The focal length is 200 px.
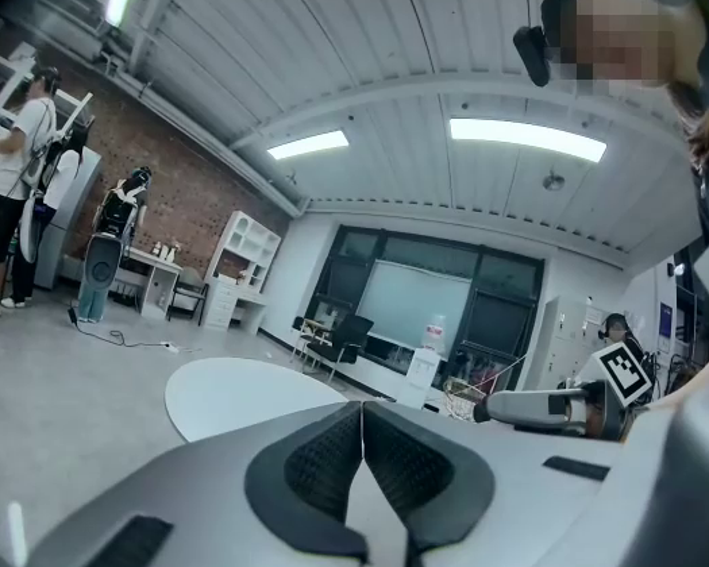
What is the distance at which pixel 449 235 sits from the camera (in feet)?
9.922

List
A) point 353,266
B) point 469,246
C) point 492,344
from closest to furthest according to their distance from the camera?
point 492,344
point 469,246
point 353,266

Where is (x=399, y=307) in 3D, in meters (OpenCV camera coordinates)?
(0.701, 0.367, 3.138)

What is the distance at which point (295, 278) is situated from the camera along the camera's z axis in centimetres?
376.9

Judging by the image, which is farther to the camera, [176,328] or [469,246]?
[469,246]

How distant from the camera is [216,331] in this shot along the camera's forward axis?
2686mm

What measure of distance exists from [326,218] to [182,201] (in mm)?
2474

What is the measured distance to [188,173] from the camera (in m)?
2.407

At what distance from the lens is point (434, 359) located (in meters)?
2.112

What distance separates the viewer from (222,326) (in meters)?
2.793

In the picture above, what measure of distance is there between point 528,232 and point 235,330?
4.755 meters

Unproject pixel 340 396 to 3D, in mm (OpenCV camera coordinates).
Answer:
(-45, 363, 596)

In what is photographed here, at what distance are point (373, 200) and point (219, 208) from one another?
2580 millimetres

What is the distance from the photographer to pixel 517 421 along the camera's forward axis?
0.397ft

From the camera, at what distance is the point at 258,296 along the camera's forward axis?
338.8 centimetres

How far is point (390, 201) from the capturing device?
3.269m

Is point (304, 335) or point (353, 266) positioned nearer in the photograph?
point (304, 335)

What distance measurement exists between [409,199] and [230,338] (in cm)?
341.9

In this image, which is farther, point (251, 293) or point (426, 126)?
point (251, 293)

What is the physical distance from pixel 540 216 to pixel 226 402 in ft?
10.999

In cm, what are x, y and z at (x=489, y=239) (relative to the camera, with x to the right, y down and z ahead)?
(194.6, -67.4, 263.2)

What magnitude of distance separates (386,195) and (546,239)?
7.863 feet

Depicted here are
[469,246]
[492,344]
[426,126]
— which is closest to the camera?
[426,126]
